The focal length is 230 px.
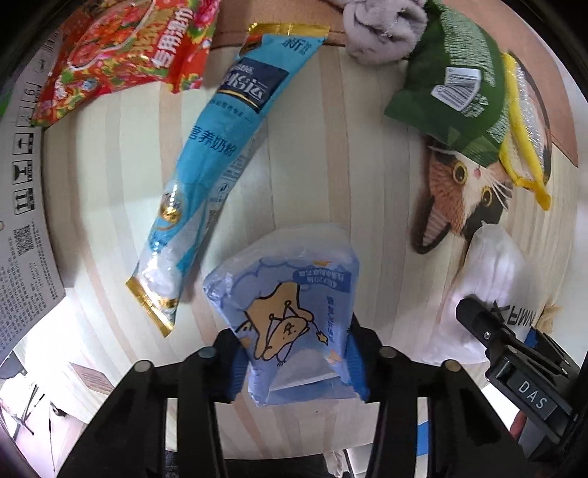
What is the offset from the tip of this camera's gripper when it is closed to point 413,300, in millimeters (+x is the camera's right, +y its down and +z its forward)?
(87, 3, 15)

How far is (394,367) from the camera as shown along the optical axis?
67mm

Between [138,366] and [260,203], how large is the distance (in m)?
0.094

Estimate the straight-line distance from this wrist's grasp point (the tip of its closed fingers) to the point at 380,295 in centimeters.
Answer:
5.7

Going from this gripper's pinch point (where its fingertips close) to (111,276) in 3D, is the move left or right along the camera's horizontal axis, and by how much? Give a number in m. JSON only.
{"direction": "left", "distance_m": 0.121}

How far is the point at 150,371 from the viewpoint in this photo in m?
0.063

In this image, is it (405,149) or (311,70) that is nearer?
(311,70)

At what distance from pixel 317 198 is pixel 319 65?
0.237 ft

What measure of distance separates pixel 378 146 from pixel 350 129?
18mm

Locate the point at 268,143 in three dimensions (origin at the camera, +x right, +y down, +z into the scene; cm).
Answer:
(-1.3, -5.1, 9.9)

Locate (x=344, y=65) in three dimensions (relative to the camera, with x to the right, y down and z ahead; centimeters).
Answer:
(2.5, -9.6, 8.7)

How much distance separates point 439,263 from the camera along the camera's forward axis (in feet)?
0.448

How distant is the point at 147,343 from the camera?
0.134m

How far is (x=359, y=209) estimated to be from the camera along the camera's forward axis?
0.383 ft

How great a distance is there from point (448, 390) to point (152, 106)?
0.178 metres

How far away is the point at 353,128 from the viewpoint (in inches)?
3.97

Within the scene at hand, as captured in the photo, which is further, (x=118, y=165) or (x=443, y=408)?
(x=118, y=165)

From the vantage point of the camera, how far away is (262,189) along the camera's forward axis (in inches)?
4.21

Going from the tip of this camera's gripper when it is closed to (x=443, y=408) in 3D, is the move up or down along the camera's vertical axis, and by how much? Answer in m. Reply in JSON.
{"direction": "down", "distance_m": 0.018}

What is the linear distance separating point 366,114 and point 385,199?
4.8 cm

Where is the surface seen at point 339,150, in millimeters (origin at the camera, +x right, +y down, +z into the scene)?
(22, -50, 104)

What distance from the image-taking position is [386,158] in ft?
0.354

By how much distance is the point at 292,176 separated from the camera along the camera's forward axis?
0.106 metres

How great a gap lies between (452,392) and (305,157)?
0.118m

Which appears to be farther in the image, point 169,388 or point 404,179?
point 404,179
